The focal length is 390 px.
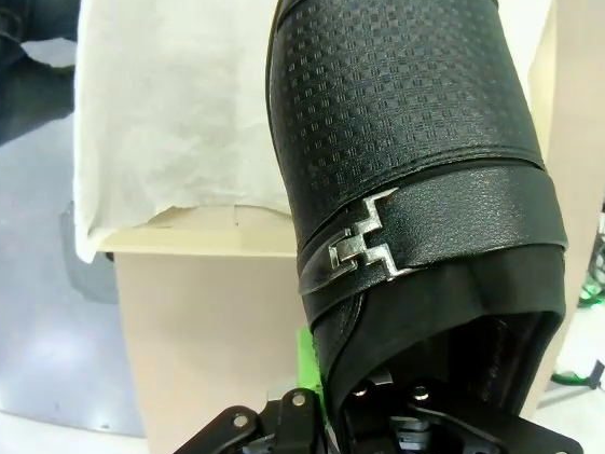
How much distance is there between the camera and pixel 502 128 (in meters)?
0.098

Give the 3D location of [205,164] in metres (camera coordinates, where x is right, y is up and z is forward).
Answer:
(-0.088, 0.057, 0.342)

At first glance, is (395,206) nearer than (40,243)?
Yes

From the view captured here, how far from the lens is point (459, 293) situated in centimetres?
8.8

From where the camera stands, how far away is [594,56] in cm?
36.1

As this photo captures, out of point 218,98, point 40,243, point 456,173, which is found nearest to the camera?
point 456,173

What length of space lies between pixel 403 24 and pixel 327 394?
0.109 m

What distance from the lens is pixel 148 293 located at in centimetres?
37.5

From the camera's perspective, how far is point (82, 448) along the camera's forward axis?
1.395m

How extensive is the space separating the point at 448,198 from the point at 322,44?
58 mm

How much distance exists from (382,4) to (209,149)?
259 millimetres

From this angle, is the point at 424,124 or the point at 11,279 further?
the point at 11,279

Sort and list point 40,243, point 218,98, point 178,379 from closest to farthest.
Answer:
1. point 218,98
2. point 178,379
3. point 40,243

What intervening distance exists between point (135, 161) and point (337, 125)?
228 mm

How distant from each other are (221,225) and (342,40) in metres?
0.189

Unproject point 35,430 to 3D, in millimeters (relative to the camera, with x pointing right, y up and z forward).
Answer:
(-1290, -969, 1376)

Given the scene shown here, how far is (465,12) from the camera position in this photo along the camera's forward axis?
4.07 inches

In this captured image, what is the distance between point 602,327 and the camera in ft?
1.773

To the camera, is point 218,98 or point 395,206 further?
point 218,98

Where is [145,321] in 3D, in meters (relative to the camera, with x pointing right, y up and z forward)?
(-0.168, -0.100, 0.383)

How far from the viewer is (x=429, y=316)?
88mm

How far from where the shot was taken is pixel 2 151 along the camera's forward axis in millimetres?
1057

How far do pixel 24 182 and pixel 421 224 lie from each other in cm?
141.8
